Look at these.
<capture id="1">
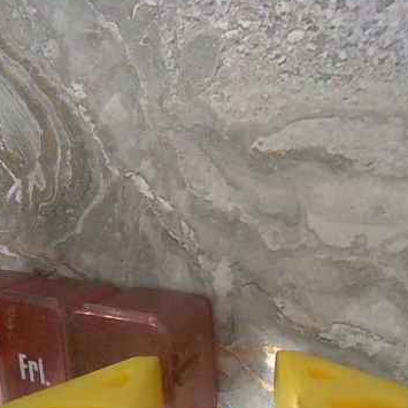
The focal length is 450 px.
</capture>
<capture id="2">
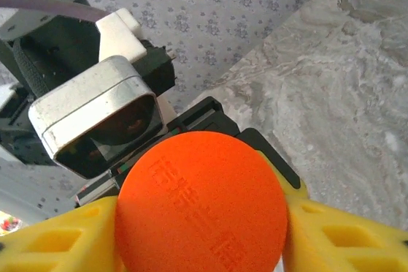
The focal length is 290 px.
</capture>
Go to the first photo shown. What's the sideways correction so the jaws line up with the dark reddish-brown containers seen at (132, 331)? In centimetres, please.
Left: 1.9 centimetres.
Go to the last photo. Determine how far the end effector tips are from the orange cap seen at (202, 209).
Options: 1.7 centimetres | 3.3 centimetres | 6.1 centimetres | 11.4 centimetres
1.7 centimetres
